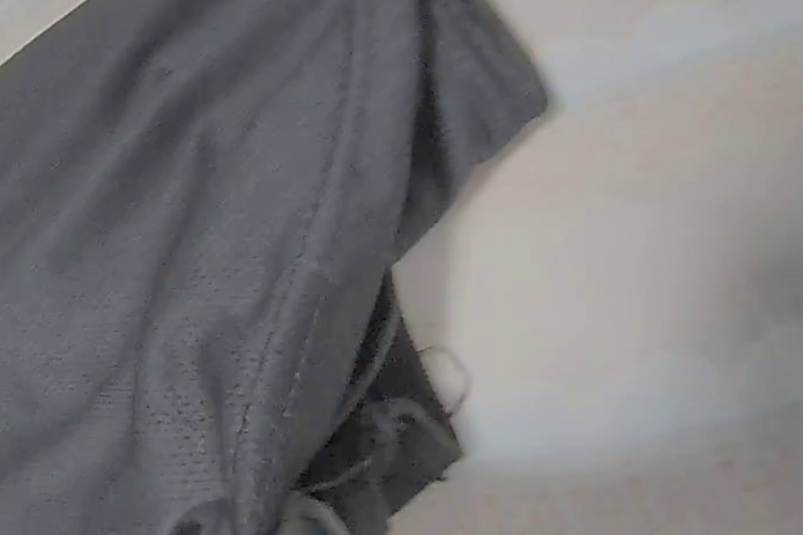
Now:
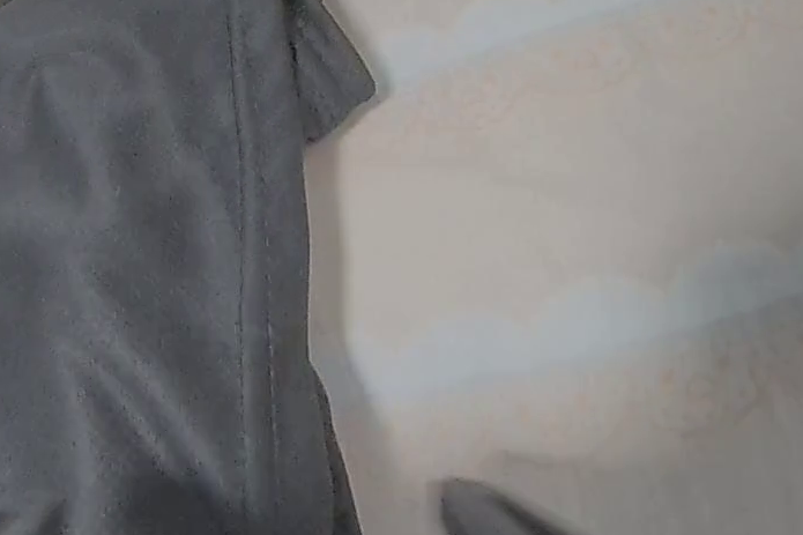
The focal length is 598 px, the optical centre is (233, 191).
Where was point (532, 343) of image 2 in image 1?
[737, 392]
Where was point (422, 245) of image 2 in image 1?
[614, 281]
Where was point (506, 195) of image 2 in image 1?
[704, 227]
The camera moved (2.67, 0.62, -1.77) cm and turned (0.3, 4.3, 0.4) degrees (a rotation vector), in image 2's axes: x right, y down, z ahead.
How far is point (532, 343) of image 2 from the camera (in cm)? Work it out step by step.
Match in image 1: (737, 392)
Lens distortion: too large to triangulate
Estimated depth ≈ 11.2 cm
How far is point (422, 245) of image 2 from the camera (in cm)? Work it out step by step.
Match in image 1: (614, 281)
Lens distortion: too large to triangulate
Estimated depth ≈ 13.2 cm
